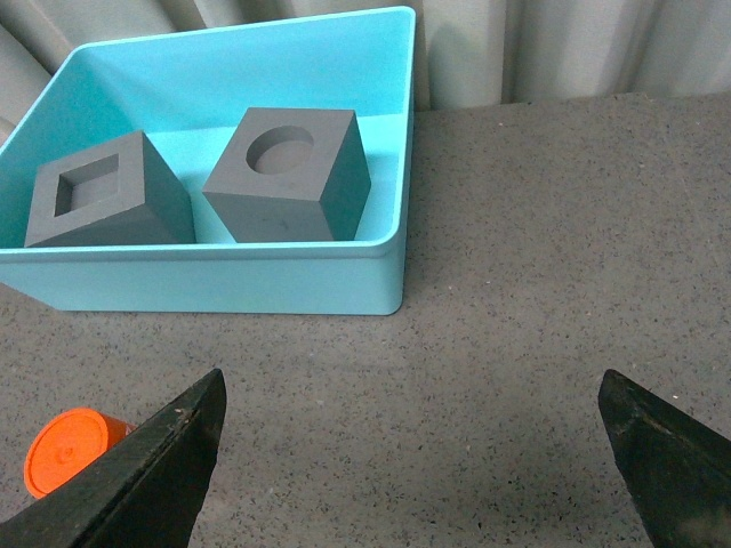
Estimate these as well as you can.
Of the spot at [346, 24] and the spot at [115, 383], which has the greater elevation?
The spot at [346, 24]
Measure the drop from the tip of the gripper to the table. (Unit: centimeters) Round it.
20 cm
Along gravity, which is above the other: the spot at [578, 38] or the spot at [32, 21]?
The spot at [32, 21]
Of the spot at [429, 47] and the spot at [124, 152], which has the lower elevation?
The spot at [429, 47]
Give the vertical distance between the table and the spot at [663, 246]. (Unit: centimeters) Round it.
0 cm
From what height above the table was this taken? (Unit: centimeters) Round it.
29 cm
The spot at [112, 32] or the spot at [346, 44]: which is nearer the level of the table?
The spot at [346, 44]
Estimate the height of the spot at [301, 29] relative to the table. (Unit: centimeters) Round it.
9 cm
